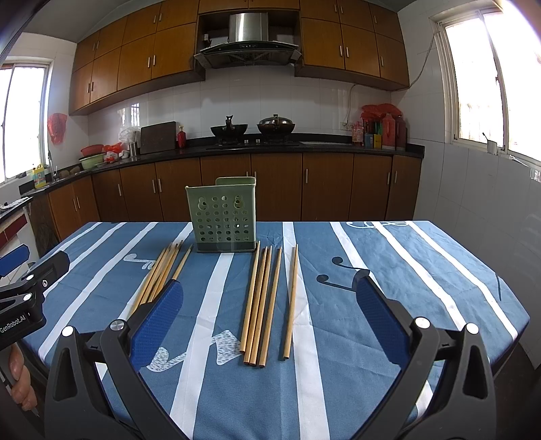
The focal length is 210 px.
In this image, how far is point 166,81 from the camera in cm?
144.5

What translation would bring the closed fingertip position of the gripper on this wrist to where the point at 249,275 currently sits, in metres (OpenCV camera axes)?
(-0.039, 0.061, 0.227)

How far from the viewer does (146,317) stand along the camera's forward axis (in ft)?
0.232

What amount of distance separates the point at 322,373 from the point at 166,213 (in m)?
1.678

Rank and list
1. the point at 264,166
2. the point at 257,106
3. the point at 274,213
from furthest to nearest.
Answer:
1. the point at 257,106
2. the point at 274,213
3. the point at 264,166

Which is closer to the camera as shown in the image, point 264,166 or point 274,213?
point 264,166

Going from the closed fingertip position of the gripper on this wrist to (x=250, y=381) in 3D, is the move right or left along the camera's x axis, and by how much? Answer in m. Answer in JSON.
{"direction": "left", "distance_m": 0.023}

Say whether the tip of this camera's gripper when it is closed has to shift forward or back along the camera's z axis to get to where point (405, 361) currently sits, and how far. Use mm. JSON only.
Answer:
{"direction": "back", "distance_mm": 78}

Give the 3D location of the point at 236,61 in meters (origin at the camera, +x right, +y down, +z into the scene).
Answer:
(-0.316, -1.459, 1.497)

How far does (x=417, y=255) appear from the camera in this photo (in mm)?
390

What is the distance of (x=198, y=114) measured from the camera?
5.898 feet

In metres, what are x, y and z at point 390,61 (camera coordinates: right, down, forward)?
(1.148, -1.517, 1.319)

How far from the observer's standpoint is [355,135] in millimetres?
1866

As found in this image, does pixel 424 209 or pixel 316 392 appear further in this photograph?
pixel 424 209

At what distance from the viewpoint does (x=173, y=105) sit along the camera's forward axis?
1.735 m

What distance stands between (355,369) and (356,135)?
6.944ft

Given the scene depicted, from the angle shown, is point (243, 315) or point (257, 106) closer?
point (243, 315)

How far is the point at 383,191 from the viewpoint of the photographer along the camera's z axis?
1603 millimetres

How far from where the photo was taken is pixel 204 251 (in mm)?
425

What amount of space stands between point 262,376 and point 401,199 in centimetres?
193.0

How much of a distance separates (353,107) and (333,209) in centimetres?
116.3

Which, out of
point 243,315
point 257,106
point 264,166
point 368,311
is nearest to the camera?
point 368,311

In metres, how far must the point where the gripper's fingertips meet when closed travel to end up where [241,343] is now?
0.150

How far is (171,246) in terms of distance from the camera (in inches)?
17.44

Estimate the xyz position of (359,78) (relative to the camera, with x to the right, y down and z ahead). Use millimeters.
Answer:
(847, -1353, 1525)

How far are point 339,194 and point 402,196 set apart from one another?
661 mm

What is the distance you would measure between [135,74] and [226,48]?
875mm
